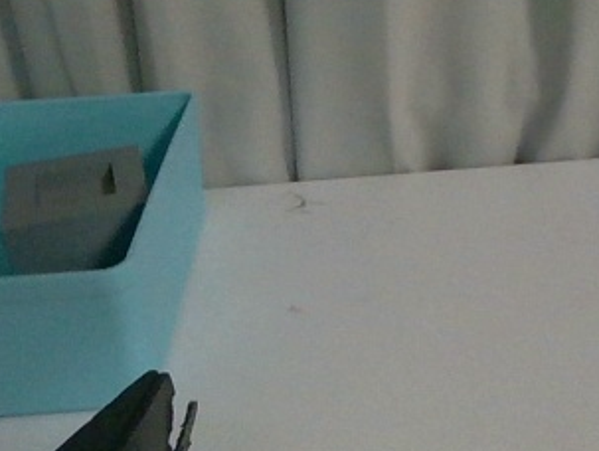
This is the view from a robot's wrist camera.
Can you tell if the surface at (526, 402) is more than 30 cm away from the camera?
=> Yes.
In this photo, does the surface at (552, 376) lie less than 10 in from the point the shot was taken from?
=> No.
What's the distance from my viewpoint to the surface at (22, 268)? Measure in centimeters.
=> 52.1 cm.
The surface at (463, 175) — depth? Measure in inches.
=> 27.2 in.
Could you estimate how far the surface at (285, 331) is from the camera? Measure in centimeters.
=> 53.5 cm.
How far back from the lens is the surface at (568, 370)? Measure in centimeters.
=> 47.3 cm.
